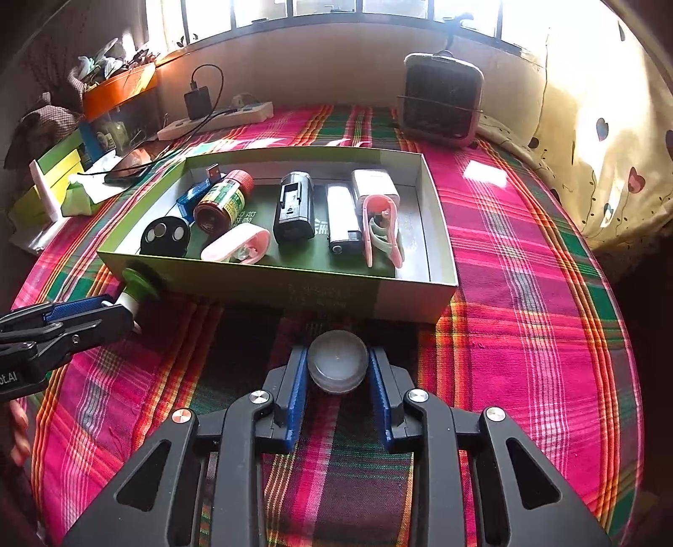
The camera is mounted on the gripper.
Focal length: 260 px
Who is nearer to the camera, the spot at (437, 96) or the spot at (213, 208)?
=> spot at (213, 208)
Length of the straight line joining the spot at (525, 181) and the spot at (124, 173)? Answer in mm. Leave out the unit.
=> 585
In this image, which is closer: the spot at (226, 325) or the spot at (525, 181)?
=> spot at (226, 325)
